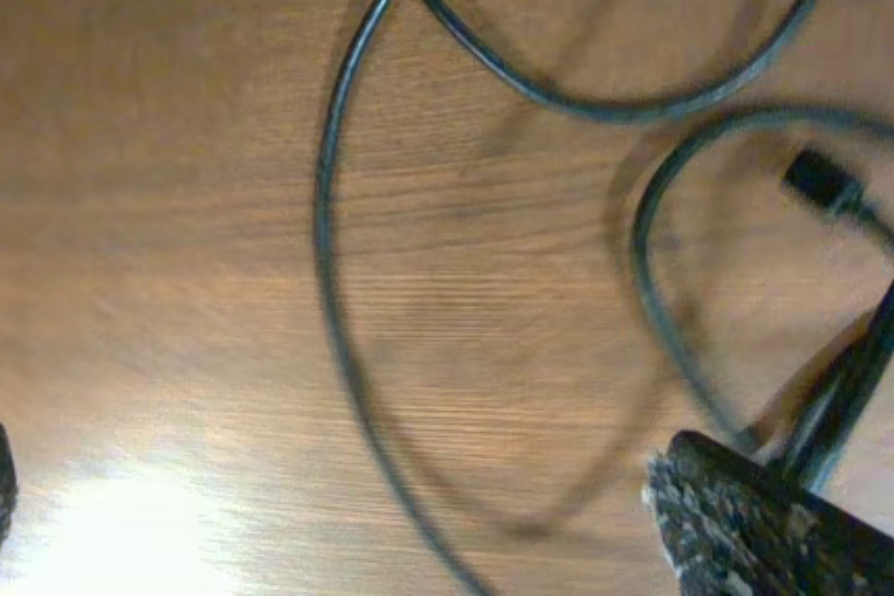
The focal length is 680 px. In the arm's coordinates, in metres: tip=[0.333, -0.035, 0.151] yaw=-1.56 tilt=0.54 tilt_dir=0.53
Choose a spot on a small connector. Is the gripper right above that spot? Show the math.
Small connector: at (828, 186)
Spot straight below the gripper: (472, 319)
Error right in the picture ≈ 0.114 m
Error up in the picture ≈ 0.048 m
Picture right, in the arm's axes = (cos(yaw), sin(yaw)) = (cos(-1.56), sin(-1.56)) = (0.011, -1.000)
Picture up, in the arm's axes = (-sin(yaw), cos(yaw)) = (1.000, 0.011)
Move = error right · picture right + error up · picture up = 0.114 · (0.011, -1.000) + 0.048 · (1.000, 0.011) = (0.049, -0.113) m
New position = tip + move = (0.333, -0.035) + (0.049, -0.113) = (0.382, -0.148) m
Length of the move = √(0.049² + (-0.113)²) = 0.123 m
Lined up (within 0.02 m)? 0.123 ≥ 0.02, so no
